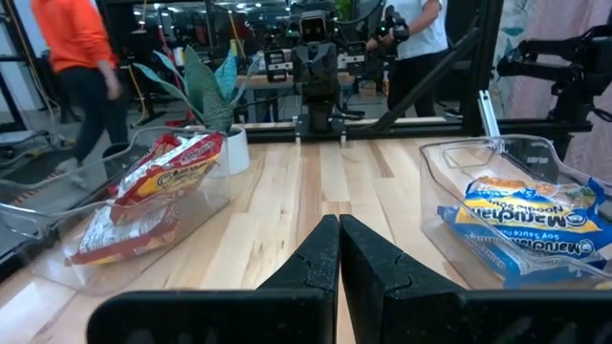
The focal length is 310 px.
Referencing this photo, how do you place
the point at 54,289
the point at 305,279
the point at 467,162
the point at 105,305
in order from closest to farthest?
the point at 105,305 < the point at 305,279 < the point at 54,289 < the point at 467,162

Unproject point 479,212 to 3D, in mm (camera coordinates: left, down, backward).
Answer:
(-186, 41, -336)

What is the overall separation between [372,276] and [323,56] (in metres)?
0.544

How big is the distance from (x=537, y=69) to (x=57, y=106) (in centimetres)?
494.2

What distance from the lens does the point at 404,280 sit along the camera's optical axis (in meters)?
0.061

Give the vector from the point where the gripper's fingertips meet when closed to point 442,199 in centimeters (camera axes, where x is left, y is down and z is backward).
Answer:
(-14.1, 0.9, -24.0)

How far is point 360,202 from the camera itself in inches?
19.88

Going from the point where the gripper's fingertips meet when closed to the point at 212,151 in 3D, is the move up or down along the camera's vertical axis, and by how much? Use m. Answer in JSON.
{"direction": "up", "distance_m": 0.052}

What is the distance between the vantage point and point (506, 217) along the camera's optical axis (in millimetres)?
319

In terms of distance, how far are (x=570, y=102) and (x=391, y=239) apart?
0.722m

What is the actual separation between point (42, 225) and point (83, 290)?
0.081 m

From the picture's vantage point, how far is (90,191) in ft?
1.740

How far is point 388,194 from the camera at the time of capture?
0.526 meters

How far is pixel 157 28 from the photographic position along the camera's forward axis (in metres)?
3.848

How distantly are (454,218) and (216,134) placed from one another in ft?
1.069

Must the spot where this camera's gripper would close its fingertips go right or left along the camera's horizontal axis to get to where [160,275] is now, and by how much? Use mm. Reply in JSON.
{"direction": "left", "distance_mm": 184}

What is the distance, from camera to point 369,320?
0.070 m

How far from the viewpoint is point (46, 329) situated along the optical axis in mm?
291

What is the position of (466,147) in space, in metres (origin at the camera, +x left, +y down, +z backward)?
(-0.217, -0.038, -0.426)

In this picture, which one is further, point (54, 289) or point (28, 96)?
point (28, 96)

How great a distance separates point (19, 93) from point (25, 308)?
4.711m

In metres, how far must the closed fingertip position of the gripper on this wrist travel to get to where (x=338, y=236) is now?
0.025

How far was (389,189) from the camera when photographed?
0.540m

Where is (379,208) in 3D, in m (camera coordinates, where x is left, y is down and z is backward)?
(-0.109, 0.053, -0.484)

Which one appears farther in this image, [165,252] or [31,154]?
[31,154]

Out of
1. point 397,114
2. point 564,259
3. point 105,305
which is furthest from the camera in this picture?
point 397,114

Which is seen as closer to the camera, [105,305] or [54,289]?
[105,305]
